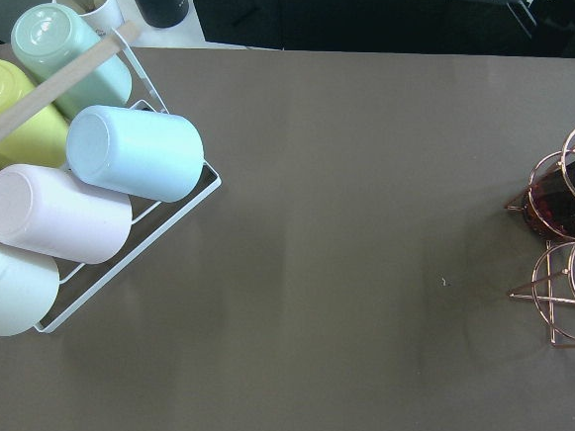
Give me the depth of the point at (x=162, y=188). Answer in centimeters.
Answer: 37.3 cm.
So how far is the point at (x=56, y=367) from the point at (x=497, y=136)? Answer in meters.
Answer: 0.501 m.
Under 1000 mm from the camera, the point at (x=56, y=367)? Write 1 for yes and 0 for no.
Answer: 1
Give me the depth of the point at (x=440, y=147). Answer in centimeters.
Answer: 48.9 cm.
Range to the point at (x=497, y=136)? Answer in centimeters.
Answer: 49.0 cm.
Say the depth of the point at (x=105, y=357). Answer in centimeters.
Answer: 43.7 cm.
